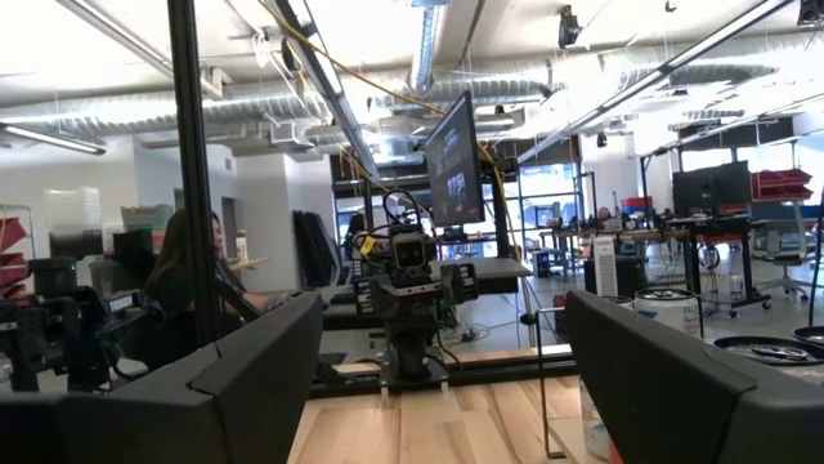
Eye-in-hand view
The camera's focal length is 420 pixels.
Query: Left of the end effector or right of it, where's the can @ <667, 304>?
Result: right
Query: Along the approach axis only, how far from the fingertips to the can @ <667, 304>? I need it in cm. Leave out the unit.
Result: 27.2
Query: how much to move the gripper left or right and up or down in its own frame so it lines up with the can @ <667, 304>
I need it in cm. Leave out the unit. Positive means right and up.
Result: [25.1, -15.8]
